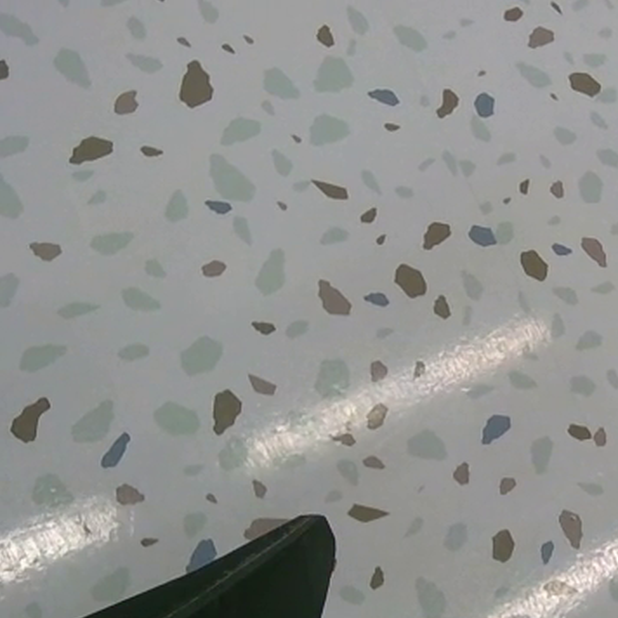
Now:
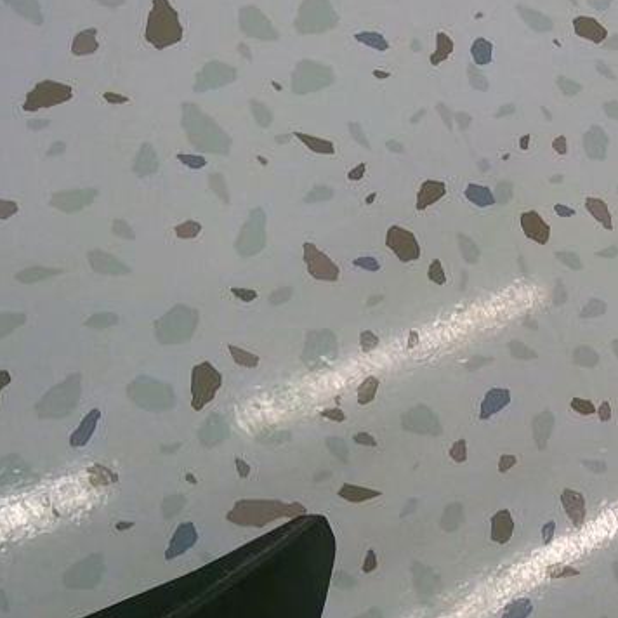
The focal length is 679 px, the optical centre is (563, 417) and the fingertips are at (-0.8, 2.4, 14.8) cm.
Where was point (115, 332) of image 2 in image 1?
[145, 362]
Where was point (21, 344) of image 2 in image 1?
[60, 374]
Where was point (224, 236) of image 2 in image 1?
[246, 275]
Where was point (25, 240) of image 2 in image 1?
[67, 279]
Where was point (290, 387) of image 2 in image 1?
[305, 414]
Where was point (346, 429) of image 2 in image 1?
[356, 453]
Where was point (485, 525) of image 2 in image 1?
[486, 544]
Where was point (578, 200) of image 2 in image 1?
[575, 240]
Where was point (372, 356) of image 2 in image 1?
[381, 385]
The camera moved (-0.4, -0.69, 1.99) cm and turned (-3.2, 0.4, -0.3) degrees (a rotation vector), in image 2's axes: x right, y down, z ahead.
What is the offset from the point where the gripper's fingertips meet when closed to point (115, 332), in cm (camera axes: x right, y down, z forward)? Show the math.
In image 1: (145, 362)
Lens distortion: small
Without the rotation = (145, 362) rotated by (3.2, -0.4, 0.3) degrees = (136, 321)
Parallax in x = 136 - 115 = 21 px
Pixels from centre = 136 - 563 = -427 px
Depth = (focal length × move right - pixels from centre × move ahead) / parallax = (679 × (-0.4) - (-427) × 1.99) / 21 = (-271.6 - (-849.73)) / 21 = 578.13 / 21 = 27.5 cm
Right of the camera ≈ -18.4 cm
Down from the camera ≈ -3.5 cm
From the fingertips = (right, down, depth) - fingertips = (-18.4, -3.5, 27.5) - (-0.8, 2.4, 14.8) = (-17.6, -5.9, 12.7) cm
Is that point where the fingertips would close? no
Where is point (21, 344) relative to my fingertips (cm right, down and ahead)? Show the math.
In image 1: (60, 374)
Lens distortion: small
Without the rotation = (60, 374) rotated by (3.2, -0.4, 0.3) degrees = (50, 333)
Parallax in x = 50 - 21 = 29 px
Pixels from centre = 50 - 563 = -513 px
Depth = (focal length × move right - pixels from centre × move ahead) / parallax = (679 × (-0.4) - (-513) × 1.99) / 29 = (-271.6 - (-1020.87)) / 29 = 749.27 / 29 = 25.8 cm
Right of the camera ≈ -20.9 cm
Down from the camera ≈ -2.8 cm
From the fingertips = (right, down, depth) - fingertips = (-20.9, -2.8, 25.8) - (-0.8, 2.4, 14.8) = (-20.1, -5.2, 11.0) cm
Is that point where the fingertips would close? no
